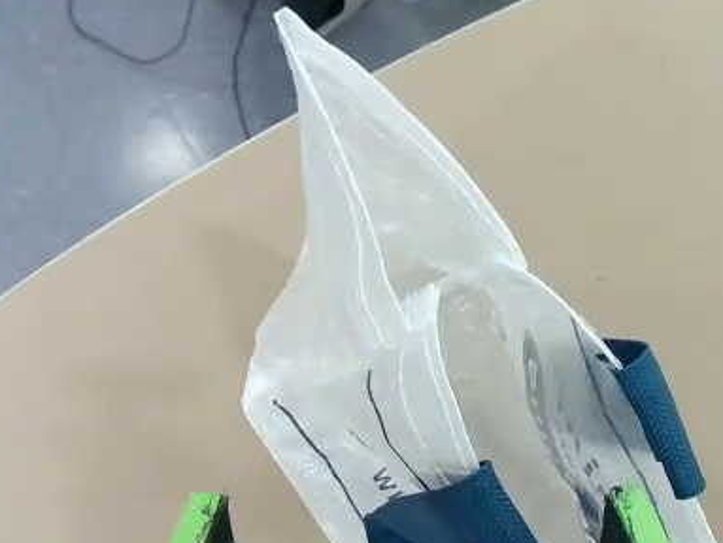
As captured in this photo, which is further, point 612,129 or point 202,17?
point 202,17

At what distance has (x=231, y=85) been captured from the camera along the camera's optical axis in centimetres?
136.5

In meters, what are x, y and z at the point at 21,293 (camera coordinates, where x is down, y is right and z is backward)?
(0.012, -0.220, -0.407)

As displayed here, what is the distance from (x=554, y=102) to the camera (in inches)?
18.77

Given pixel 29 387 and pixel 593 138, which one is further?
pixel 593 138

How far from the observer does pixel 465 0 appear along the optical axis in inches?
57.66

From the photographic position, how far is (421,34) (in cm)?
143.3

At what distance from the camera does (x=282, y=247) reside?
432mm

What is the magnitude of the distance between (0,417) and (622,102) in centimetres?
49.1

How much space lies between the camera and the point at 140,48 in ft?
4.470

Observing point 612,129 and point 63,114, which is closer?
point 612,129

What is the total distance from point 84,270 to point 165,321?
0.209 ft

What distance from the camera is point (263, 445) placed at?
40.6 centimetres

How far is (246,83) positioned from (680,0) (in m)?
1.004

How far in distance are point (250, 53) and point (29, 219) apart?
1.855ft

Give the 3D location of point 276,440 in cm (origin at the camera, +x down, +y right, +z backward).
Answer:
(10.2, -5.3, -40.5)

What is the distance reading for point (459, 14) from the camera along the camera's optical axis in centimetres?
145.6
